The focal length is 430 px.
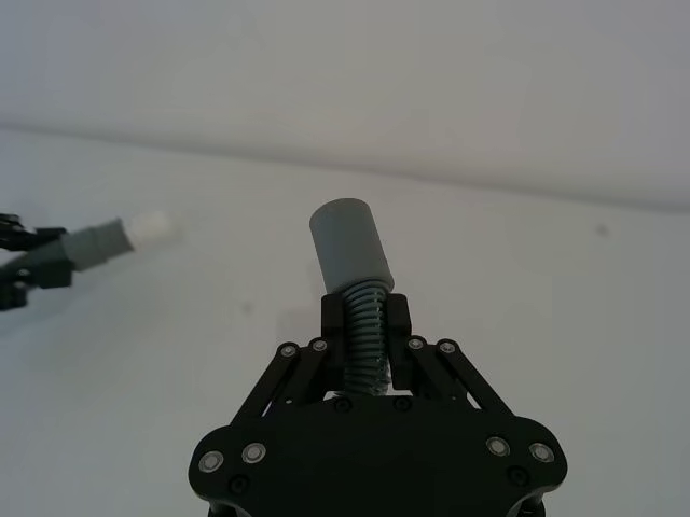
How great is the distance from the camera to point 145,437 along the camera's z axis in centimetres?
23.9

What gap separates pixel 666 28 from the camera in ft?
0.781

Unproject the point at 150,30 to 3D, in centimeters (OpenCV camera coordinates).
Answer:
(-15.5, -18.0, 33.1)

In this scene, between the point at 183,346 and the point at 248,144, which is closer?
the point at 183,346

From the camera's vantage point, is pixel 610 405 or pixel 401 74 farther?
pixel 401 74

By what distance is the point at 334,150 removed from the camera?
1.210 feet

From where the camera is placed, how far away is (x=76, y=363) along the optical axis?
0.265 m

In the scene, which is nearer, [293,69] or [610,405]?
[610,405]

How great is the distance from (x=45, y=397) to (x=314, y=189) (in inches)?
9.43

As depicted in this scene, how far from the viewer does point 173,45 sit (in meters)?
0.336

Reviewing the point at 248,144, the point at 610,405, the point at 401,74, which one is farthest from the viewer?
the point at 248,144

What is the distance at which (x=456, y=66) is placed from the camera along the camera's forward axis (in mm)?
284

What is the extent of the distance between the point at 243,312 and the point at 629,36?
29.1cm

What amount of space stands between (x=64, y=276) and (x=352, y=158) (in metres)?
0.233

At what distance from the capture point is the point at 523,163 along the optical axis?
326 mm

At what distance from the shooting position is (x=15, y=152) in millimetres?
424

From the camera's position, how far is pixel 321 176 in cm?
37.8

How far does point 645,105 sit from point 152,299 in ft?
1.162

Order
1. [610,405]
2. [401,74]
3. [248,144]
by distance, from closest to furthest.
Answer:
[610,405] → [401,74] → [248,144]

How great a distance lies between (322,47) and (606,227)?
0.811 feet

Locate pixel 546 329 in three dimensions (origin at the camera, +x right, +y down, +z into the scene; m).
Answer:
(0.125, 0.044, 0.264)

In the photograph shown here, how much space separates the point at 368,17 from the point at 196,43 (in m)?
0.142

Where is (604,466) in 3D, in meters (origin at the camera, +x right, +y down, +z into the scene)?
(0.130, 0.106, 0.212)
